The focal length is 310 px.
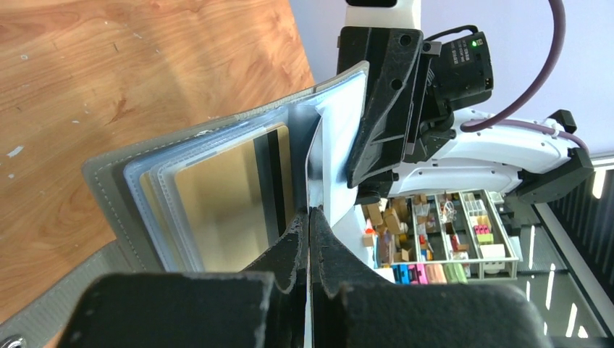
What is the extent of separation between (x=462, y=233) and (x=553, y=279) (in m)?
1.258

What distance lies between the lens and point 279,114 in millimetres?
139

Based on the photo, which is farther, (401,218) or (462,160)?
(401,218)

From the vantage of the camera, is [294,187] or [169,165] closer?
[169,165]

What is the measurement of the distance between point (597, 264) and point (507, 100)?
15.106 ft

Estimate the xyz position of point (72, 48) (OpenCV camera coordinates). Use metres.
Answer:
(-0.153, -0.082, 0.198)

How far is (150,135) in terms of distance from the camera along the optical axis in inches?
9.73

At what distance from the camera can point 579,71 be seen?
63.8cm

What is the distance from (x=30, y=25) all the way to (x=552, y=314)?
5.283 meters

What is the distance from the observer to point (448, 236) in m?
4.476

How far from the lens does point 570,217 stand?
431.6cm

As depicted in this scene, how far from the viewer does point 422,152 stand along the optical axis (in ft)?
1.234

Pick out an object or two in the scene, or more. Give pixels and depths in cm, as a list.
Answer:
- shiny gold-toned card [217, 196]: 12.5 cm

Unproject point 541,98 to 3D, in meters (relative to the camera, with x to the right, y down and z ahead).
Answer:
(0.506, -0.174, 0.686)

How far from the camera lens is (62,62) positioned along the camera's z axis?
0.191 metres

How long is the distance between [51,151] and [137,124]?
0.066 metres

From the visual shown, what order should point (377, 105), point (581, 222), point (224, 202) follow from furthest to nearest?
point (581, 222)
point (377, 105)
point (224, 202)

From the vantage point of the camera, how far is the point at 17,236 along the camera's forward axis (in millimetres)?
158
